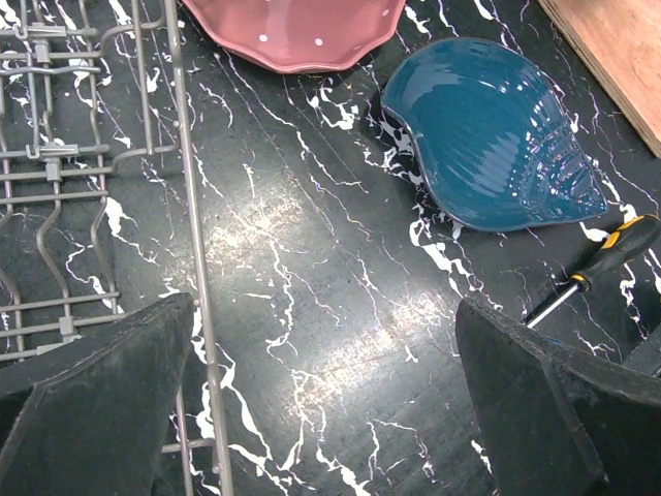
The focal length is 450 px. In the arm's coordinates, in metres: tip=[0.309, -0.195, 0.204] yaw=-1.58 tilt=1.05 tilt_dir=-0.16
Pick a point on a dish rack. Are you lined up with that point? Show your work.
Dish rack: pixel (4, 171)
Going straight down, the gripper lands at: (261, 315)
Error right in the image ≈ -0.172 m
Error up in the image ≈ 0.093 m
Image right, in the arm's axes = (cos(yaw), sin(yaw)) = (cos(-1.58), sin(-1.58)) = (-0.009, -1.000)
Image up, in the arm's axes = (-sin(yaw), cos(yaw)) = (1.000, -0.009)
Move = error right · image right + error up · image up = -0.172 · (-0.009, -1.000) + 0.093 · (1.000, -0.009) = (0.095, 0.171) m
Target = tip + move = (0.309, -0.195) + (0.095, 0.171) = (0.404, -0.024) m
Length of the move = √(0.095² + 0.171²) = 0.196 m
Lined up (within 0.02 m)? 0.196 ≥ 0.02, so no
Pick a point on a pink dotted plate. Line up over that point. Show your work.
Pink dotted plate: pixel (290, 35)
Going straight down, the gripper lands at: (261, 315)
Error right in the image ≈ 0.017 m
Error up in the image ≈ 0.218 m
Image right, in the arm's axes = (cos(yaw), sin(yaw)) = (cos(-1.58), sin(-1.58)) = (-0.009, -1.000)
Image up, in the arm's axes = (-sin(yaw), cos(yaw)) = (1.000, -0.009)
Move = error right · image right + error up · image up = 0.017 · (-0.009, -1.000) + 0.218 · (1.000, -0.009) = (0.218, -0.019) m
Target = tip + move = (0.309, -0.195) + (0.218, -0.019) = (0.527, -0.214) m
Length of the move = √(0.218² + (-0.019)²) = 0.219 m
Lined up before moving (within 0.02 m)? 0.219 ≥ 0.02, so no
